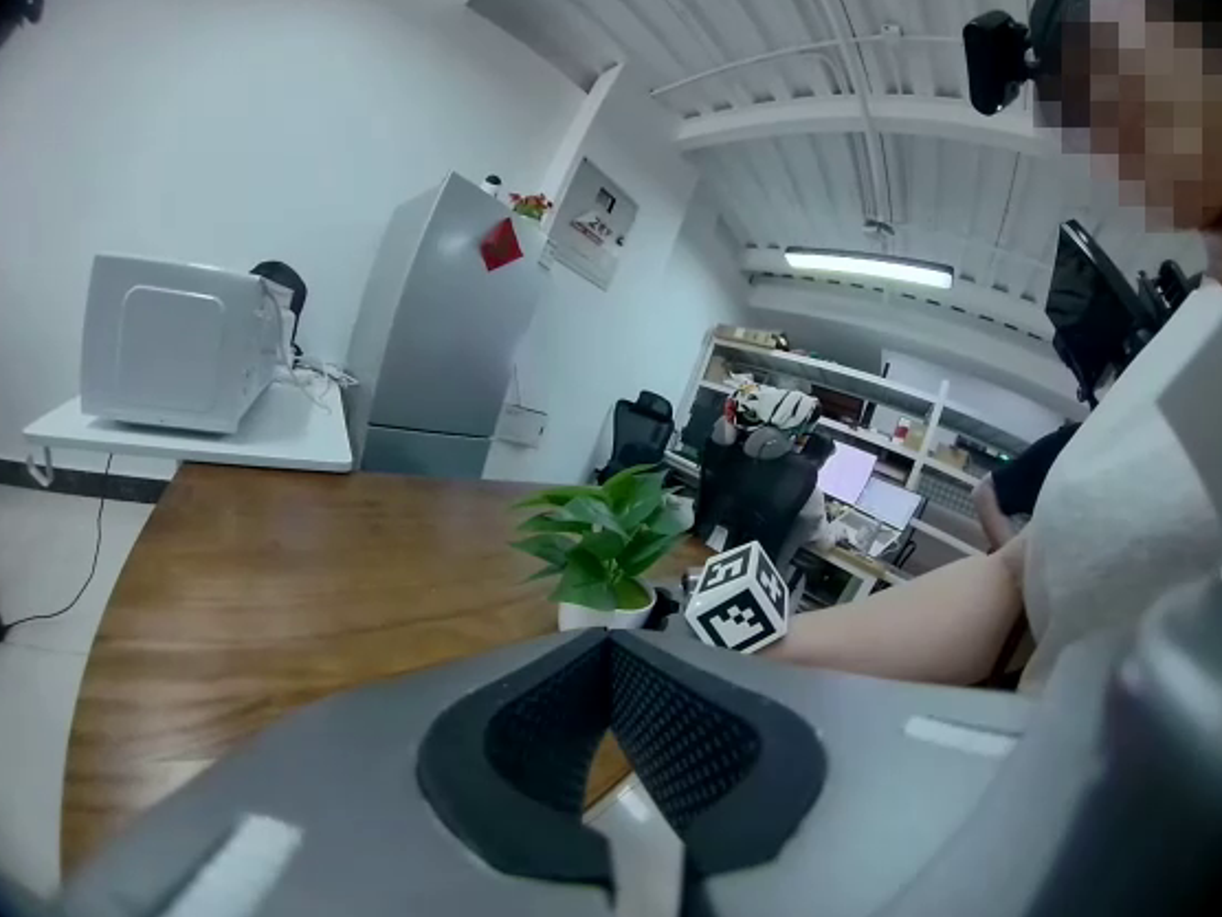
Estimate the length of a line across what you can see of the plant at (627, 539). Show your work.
Physical span ≈ 14.0 cm
Endpoints: (544, 560), (685, 525)
Apparent span = sqrt((685 - 544)^2 + (560 - 525)^2) = 145 px
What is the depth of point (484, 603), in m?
0.358
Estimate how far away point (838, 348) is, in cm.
314.3
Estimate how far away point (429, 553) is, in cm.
40.4
